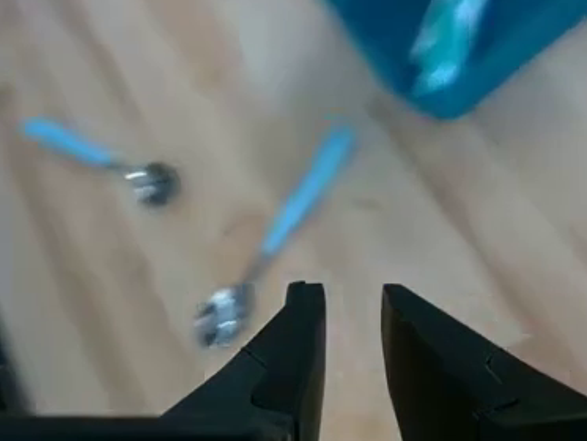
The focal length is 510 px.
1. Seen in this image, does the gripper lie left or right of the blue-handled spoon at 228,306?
right
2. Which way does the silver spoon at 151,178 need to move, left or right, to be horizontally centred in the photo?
right
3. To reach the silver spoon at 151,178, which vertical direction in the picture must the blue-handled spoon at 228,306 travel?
up
